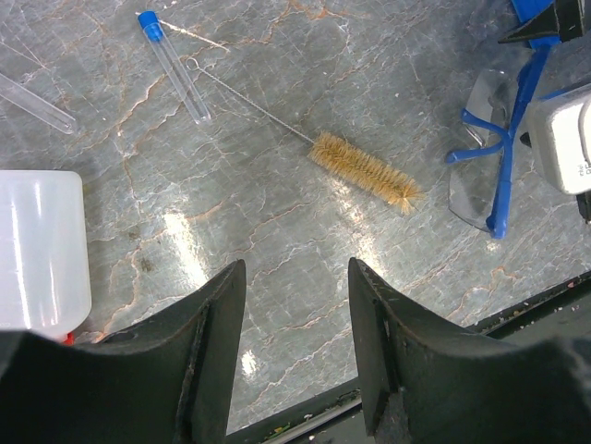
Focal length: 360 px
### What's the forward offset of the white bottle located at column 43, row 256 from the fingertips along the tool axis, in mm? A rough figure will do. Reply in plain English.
46 millimetres ahead.

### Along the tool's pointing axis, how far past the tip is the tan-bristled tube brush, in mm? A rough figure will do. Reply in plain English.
Around 137 millimetres to go.

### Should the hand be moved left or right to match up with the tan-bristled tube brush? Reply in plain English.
Right, no doubt.

